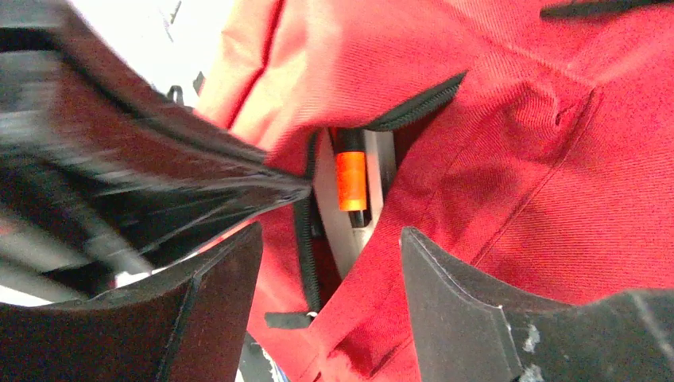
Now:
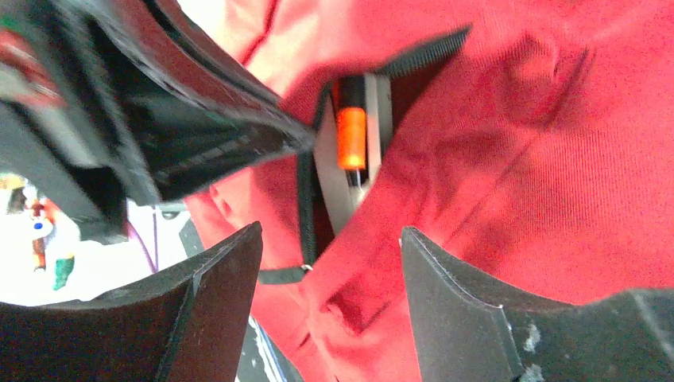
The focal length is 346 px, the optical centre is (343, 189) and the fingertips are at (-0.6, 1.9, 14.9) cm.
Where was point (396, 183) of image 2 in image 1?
[401, 220]
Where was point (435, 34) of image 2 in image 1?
[426, 89]
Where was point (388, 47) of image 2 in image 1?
[377, 104]
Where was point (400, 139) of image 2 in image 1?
[403, 177]
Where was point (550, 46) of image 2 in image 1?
[549, 94]
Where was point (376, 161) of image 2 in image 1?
[378, 203]
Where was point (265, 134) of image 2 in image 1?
[253, 194]
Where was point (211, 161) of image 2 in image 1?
[199, 224]
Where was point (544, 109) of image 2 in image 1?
[552, 146]
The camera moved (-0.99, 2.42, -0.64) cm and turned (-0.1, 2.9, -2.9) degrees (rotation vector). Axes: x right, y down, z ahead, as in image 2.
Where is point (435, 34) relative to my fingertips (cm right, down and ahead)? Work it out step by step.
Same point in image 1: (426, 89)
Lens distortion: small
With the camera's turn undone = (426, 89) rotated by (0.1, -2.9, 2.9) degrees = (413, 93)
Disparity in y = 93 - 34 = 59 px
Pixels from centre = 93 - 189 = -96 px
Depth = (focal length * move down - pixels from centre * move ahead) / disparity = (346 * 2.42 - (-96) * (-0.64)) / 59 = (837.32 - 61.44) / 59 = 775.88 / 59 = 13.2 cm
Right of the camera = (x - centre x) * depth / focal length = (435 - 343) * 13.2 / 346 = 3.5 cm
Down from the camera = (y - centre y) * depth / focal length = (34 - 189) * 13.2 / 346 = -5.9 cm
Offset = (right, down, depth) - fingertips = (3.5, -5.9, 13.2) - (-0.6, 1.9, 14.9) = (4.1, -7.8, -1.7) cm
If I closed now, would that point be between the fingertips? no
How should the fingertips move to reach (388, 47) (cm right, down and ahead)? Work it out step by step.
Same point in image 1: (377, 104)
Lens distortion: small
With the camera's turn undone = (377, 104) rotated by (0.1, -2.9, 2.9) degrees = (364, 105)
Disparity in y = 105 - 47 = 58 px
Pixels from centre = 105 - 189 = -84 px
Depth = (focal length * move down - pixels from centre * move ahead) / disparity = (346 * 2.42 - (-84) * (-0.64)) / 58 = (837.32 - 53.76) / 58 = 783.56 / 58 = 13.5 cm
Right of the camera = (x - centre x) * depth / focal length = (388 - 343) * 13.5 / 346 = 1.8 cm
Down from the camera = (y - centre y) * depth / focal length = (47 - 189) * 13.5 / 346 = -5.5 cm
Offset = (right, down, depth) - fingertips = (1.8, -5.5, 13.5) - (-0.6, 1.9, 14.9) = (2.4, -7.4, -1.4) cm
If I closed now, would that point be between the fingertips? no
